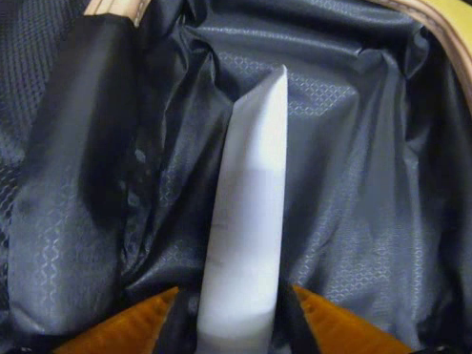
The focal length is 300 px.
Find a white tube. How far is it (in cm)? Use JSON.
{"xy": [248, 229], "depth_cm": 12.8}
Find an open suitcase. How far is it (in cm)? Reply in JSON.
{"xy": [300, 135], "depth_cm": 18.1}
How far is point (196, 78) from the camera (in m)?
0.172
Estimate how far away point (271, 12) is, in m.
0.178
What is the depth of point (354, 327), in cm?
9.4
